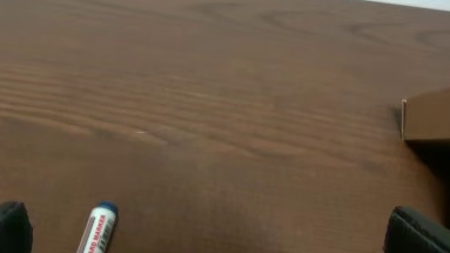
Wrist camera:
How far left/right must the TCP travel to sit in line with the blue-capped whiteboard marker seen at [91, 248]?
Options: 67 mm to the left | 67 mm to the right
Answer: 67 mm to the left
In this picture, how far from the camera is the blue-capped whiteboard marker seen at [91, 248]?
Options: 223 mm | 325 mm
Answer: 223 mm
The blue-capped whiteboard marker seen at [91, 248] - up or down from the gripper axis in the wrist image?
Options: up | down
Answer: down
